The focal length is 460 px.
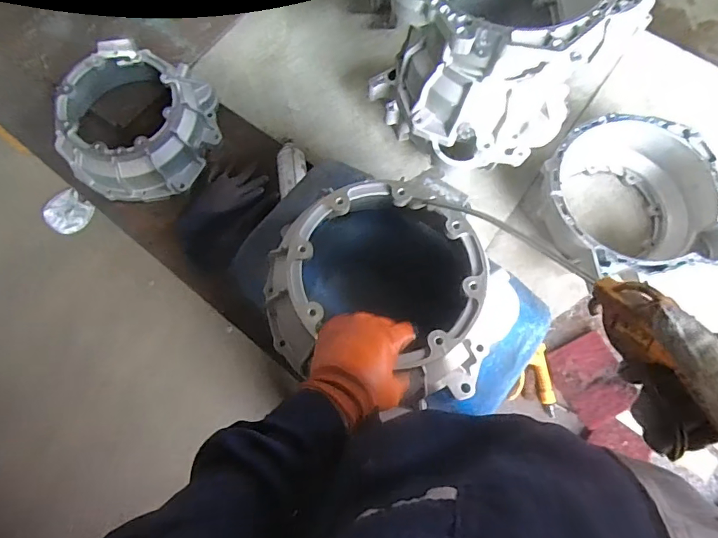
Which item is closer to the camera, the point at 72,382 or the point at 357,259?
the point at 357,259

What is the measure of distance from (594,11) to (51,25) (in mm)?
1099

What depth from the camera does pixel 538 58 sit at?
2.563ft

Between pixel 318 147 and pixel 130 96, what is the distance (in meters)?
0.428

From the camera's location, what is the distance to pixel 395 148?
1036mm

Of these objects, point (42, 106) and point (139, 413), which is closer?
point (42, 106)

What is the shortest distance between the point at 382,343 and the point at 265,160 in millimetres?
590

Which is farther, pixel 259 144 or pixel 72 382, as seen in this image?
pixel 72 382

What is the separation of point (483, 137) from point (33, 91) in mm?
992

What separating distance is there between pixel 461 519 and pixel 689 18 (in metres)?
2.278

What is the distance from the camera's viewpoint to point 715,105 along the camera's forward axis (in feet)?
3.683

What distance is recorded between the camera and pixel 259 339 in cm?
90.7

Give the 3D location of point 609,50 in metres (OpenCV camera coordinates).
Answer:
(0.571, -0.503, 1.106)

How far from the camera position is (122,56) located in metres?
0.915

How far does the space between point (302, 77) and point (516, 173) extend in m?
0.530

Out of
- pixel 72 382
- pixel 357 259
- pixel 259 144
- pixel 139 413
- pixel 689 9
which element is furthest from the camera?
pixel 689 9

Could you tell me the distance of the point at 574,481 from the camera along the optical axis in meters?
0.235

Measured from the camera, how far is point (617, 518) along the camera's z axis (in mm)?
206

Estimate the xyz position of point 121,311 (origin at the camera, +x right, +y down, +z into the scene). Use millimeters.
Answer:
(-633, 114, 1177)

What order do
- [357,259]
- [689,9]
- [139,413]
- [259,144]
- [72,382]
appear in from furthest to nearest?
1. [689,9]
2. [139,413]
3. [72,382]
4. [259,144]
5. [357,259]

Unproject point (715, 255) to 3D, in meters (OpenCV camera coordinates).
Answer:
(0.660, -0.026, 0.911)

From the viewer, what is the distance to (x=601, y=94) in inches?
43.97

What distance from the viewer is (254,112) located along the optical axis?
3.332ft
